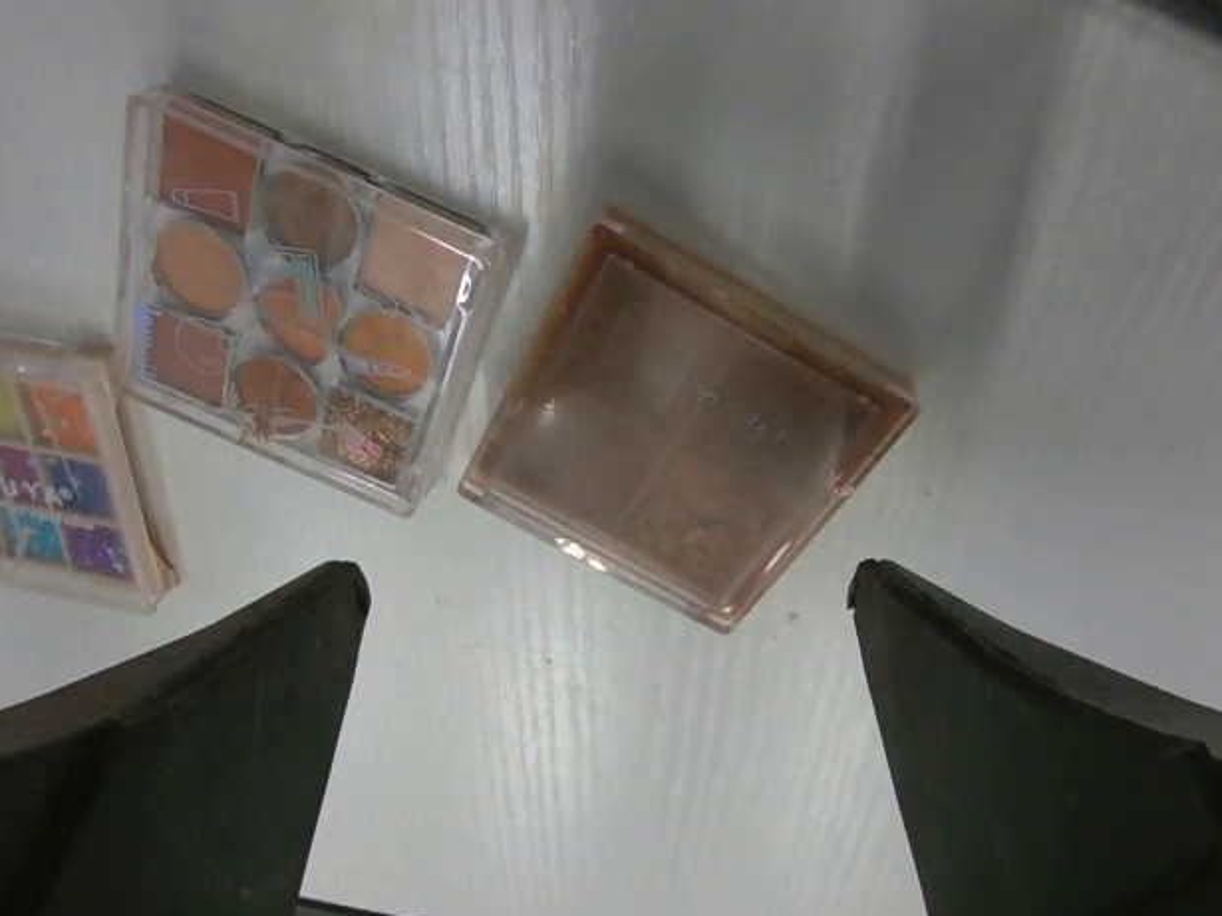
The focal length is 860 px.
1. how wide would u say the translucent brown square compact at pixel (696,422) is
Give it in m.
0.067 metres
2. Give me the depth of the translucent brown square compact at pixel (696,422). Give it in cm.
16.7 centimetres
